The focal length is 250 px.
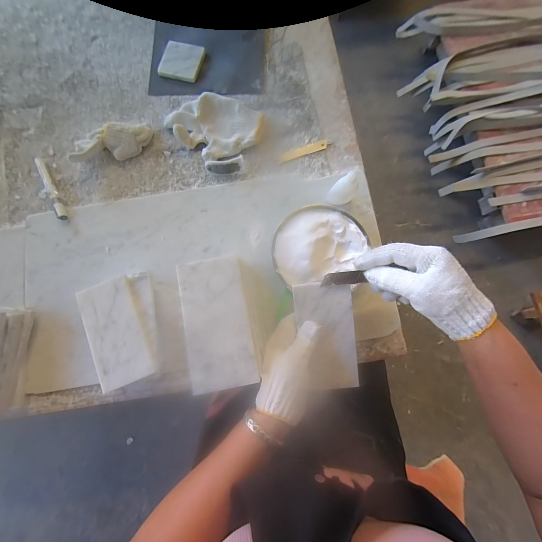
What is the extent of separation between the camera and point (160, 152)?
46.9 centimetres

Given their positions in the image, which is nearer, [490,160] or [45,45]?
[45,45]

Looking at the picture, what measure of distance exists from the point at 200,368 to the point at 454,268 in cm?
29.7

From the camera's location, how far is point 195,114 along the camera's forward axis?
0.463 meters

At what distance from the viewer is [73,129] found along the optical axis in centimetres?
47.9

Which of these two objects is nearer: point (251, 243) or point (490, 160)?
point (251, 243)

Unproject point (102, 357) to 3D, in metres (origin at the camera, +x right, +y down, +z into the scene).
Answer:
(-0.245, 0.125, 0.362)

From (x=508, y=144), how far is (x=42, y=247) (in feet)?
5.605

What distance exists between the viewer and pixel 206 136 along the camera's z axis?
46.1 cm

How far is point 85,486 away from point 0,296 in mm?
1239

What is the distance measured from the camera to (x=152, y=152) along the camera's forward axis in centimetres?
46.8

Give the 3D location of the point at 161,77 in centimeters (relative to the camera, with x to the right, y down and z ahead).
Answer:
(-21.7, -38.3, 49.1)

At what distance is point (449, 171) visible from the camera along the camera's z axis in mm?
1241

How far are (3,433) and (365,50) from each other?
2745mm

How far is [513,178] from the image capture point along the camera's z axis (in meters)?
1.120

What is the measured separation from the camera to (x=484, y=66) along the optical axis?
3.993ft

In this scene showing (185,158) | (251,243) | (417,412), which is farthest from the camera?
(417,412)

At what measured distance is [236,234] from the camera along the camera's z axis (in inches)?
16.90

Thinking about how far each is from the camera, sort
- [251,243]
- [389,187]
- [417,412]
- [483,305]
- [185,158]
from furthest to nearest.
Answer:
[389,187]
[417,412]
[185,158]
[251,243]
[483,305]

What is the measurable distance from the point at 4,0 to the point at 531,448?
1132mm

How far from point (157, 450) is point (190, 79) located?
1.428m

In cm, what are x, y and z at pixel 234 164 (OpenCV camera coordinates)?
(-6.4, -18.8, 43.9)

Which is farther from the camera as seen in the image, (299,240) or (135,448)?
(135,448)
